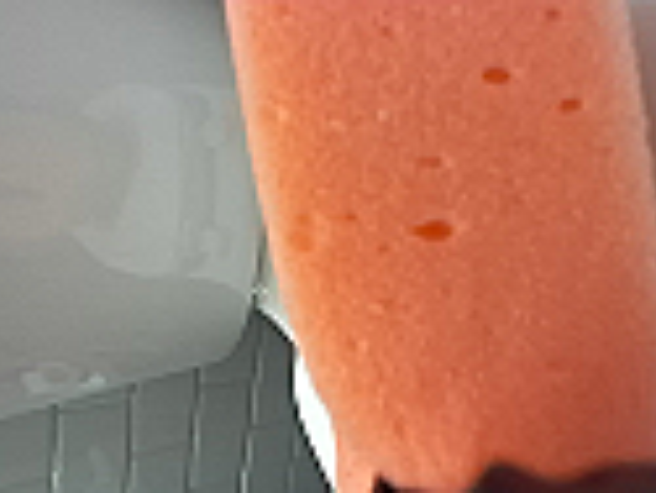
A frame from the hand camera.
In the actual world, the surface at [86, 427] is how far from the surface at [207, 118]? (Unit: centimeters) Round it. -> 42 cm.
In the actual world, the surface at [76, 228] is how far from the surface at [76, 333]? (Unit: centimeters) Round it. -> 8 cm.
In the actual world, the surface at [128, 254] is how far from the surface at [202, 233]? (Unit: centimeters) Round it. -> 6 cm.
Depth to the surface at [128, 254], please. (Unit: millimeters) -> 371 mm.
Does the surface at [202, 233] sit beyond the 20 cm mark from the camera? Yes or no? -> Yes.
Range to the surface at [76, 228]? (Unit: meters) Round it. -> 0.35 m.
